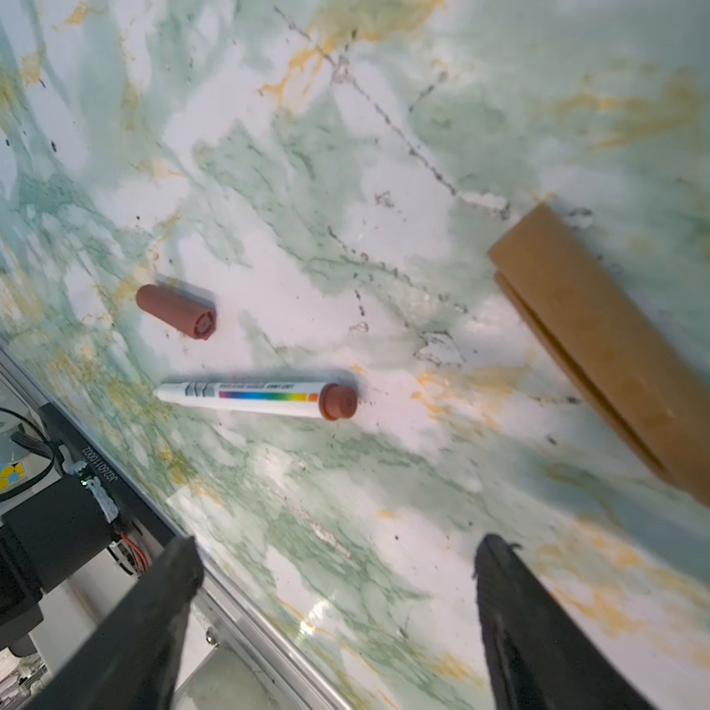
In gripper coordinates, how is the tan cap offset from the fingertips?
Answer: 0.059 meters to the left, then 0.014 meters up, then 0.087 meters forward
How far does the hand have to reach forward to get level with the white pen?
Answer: ~0.059 meters
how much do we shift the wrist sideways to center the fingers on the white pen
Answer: 0.025 meters to the left
